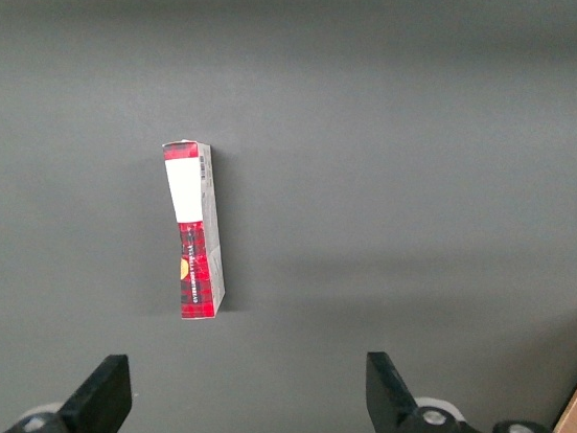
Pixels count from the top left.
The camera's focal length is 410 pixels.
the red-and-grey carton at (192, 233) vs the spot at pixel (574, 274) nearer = The red-and-grey carton at (192, 233)
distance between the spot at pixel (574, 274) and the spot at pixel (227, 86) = 52.6 centimetres
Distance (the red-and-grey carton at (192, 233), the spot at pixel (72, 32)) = 28.7 centimetres
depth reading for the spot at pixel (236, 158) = 51.8 centimetres
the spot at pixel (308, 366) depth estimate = 57.0 centimetres
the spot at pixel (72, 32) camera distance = 48.7 centimetres
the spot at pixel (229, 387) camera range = 57.0 centimetres
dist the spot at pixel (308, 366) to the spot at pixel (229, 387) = 11.8 centimetres
